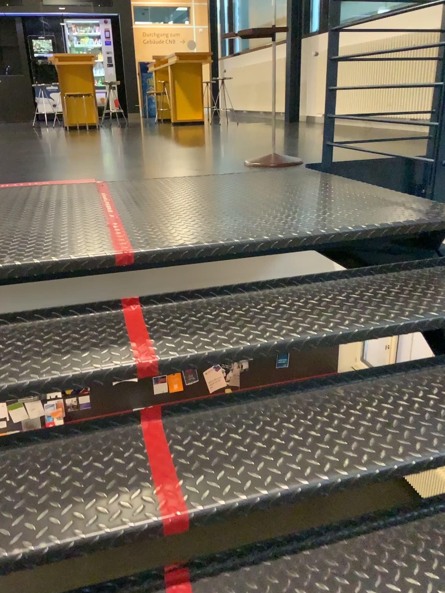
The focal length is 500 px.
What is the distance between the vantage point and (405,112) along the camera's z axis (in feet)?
7.57

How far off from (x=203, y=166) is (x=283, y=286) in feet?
4.70

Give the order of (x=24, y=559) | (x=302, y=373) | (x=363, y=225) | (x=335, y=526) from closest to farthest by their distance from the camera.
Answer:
(x=24, y=559)
(x=335, y=526)
(x=302, y=373)
(x=363, y=225)

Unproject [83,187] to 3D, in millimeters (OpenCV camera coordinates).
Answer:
(-609, -476, 2187)

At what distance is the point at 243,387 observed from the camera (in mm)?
1268

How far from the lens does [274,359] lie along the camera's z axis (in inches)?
48.7

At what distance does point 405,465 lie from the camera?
107 cm

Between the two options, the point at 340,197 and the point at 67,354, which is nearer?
the point at 67,354

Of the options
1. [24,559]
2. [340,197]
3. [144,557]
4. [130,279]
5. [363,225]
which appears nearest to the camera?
[24,559]

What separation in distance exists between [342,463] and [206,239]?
709 mm

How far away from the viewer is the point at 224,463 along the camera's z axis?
1061 millimetres

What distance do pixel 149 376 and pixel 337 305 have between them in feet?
1.85

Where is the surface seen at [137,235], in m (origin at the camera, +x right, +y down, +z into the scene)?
(-0.26, -0.19, 1.51)

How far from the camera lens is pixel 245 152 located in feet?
10.3

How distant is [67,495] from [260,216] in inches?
41.6

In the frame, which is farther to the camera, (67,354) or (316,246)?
(316,246)

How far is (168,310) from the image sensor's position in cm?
138

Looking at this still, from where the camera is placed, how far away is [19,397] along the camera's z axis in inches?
43.3

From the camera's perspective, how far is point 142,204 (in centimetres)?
191

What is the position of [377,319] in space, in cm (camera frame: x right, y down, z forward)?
(41, 6, 132)

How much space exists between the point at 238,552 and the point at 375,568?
276 millimetres

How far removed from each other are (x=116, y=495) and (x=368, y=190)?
1.53m

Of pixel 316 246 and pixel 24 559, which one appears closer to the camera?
pixel 24 559
